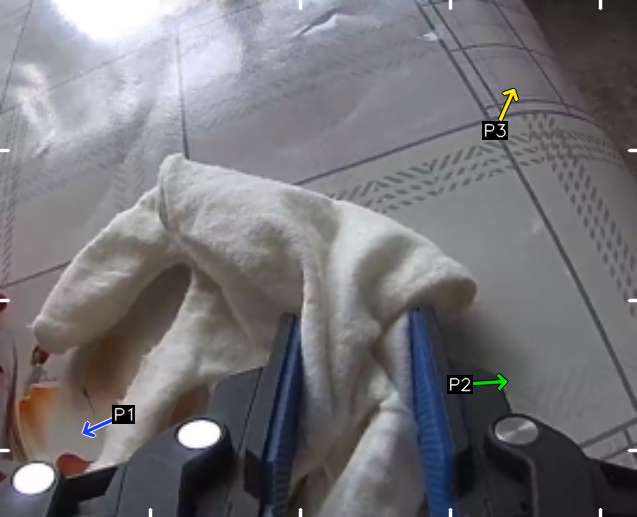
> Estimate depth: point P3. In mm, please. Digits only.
169
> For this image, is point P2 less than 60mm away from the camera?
No
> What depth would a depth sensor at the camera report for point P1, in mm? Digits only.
145
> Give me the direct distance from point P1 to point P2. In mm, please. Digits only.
115
